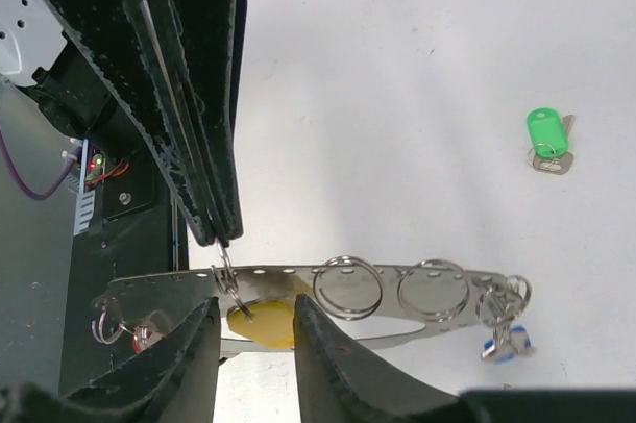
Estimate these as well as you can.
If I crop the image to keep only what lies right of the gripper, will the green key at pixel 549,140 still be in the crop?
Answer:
yes
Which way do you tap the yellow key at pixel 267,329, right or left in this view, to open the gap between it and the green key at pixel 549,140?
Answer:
left
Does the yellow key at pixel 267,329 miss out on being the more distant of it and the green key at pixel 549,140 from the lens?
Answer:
yes
